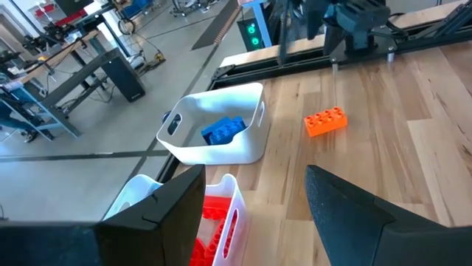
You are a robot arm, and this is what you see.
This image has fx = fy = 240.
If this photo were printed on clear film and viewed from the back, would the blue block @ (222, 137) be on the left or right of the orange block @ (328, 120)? Right
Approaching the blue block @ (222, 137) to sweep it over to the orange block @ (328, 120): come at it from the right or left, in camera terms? Left
